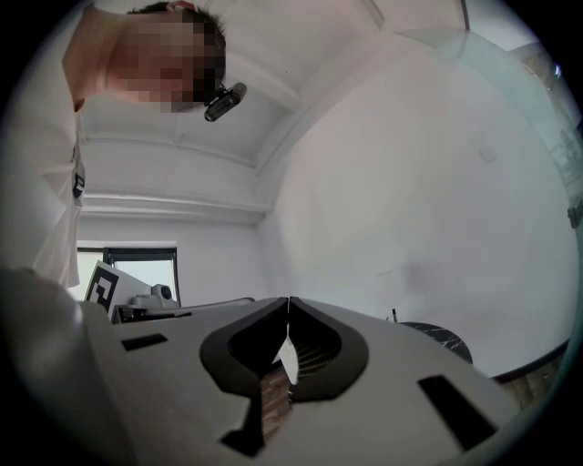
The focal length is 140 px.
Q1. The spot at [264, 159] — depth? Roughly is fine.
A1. I'd estimate 2.02 m.

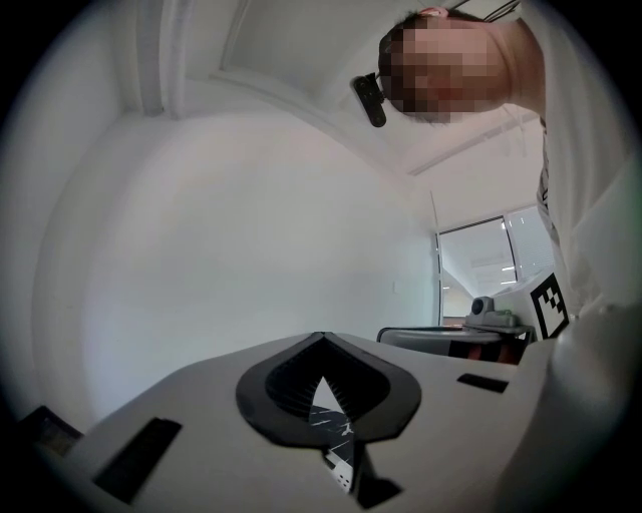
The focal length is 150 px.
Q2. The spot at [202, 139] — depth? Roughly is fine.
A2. I'd estimate 0.57 m.

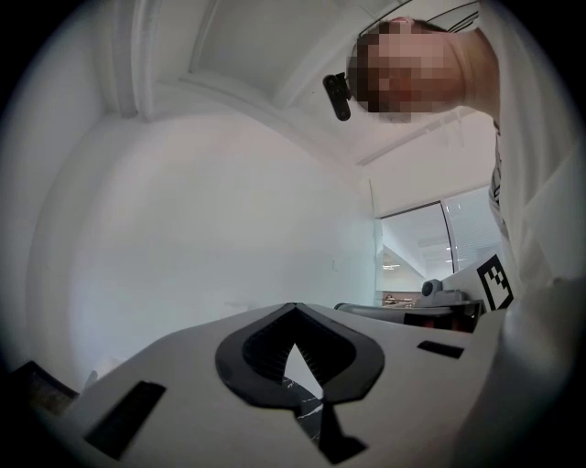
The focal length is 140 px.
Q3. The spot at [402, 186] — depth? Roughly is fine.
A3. I'd estimate 1.67 m.

